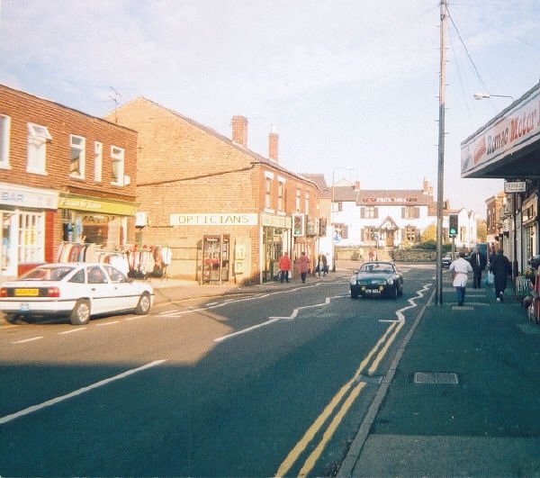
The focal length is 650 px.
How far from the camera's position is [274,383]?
8.98 metres

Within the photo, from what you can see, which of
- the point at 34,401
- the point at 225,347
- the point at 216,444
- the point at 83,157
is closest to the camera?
the point at 216,444

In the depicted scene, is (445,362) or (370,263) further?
(370,263)

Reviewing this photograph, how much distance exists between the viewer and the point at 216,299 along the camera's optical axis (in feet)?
82.7

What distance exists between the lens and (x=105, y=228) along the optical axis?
2667 cm

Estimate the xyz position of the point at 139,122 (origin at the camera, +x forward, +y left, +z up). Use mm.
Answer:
(36406, 7277, 6497)

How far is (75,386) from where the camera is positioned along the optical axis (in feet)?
28.3

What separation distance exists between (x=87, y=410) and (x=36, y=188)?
1615cm

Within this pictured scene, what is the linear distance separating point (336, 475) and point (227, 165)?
30507 mm

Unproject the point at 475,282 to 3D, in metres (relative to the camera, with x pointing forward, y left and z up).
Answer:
(30.56, -9.66, -2.03)

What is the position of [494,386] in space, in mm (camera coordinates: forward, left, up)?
(8766, -3025, -1989)

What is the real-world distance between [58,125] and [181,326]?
11.3 m

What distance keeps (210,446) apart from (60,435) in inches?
59.5

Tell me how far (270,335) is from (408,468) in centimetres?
866

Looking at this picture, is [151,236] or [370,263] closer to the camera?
[370,263]

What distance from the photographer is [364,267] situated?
85.2ft

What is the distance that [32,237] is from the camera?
2234cm

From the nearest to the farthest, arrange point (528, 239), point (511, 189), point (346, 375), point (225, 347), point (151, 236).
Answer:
point (346, 375) < point (225, 347) < point (511, 189) < point (528, 239) < point (151, 236)

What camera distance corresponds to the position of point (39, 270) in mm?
16297

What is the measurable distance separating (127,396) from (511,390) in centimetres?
497

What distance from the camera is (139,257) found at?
90.3 feet

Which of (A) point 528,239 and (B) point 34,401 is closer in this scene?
(B) point 34,401

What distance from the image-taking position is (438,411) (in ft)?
24.1
